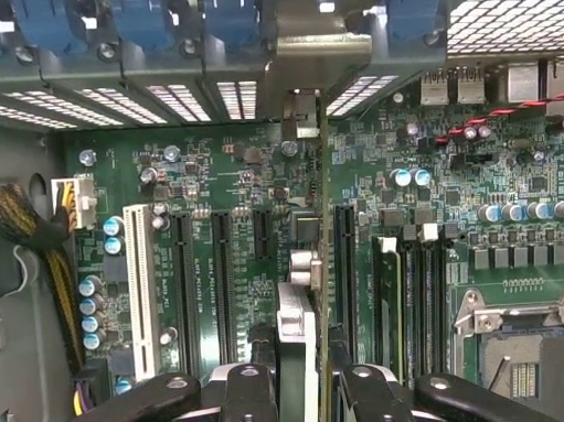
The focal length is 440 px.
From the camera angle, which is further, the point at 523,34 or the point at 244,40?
the point at 523,34

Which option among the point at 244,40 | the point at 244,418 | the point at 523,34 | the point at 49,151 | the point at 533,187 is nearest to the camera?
the point at 244,418

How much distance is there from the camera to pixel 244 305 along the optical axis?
22.3 centimetres

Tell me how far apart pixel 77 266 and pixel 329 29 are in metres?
0.18

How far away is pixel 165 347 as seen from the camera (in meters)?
0.22

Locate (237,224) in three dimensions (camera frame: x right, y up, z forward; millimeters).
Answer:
(-22, -7, 220)

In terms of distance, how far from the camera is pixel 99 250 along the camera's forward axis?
0.22 metres

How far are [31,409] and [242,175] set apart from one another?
140mm

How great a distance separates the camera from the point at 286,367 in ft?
0.41

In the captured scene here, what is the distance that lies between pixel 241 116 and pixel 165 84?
76 millimetres

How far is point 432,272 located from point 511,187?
0.199 feet

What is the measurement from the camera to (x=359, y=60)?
0.11 m

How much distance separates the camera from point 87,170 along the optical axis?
0.699ft

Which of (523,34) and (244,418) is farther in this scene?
(523,34)

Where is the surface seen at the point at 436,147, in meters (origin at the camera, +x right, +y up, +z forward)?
(0.078, 0.032, 0.222)

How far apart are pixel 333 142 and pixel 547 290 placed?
0.14 meters

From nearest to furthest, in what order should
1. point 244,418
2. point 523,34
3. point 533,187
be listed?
1. point 244,418
2. point 523,34
3. point 533,187

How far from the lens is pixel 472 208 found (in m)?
0.23

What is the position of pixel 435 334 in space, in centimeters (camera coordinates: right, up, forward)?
(8.0, -6.4, 22.8)

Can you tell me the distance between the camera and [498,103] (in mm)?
204

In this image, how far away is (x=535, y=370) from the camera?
0.23 meters

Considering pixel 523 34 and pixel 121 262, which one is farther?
pixel 121 262
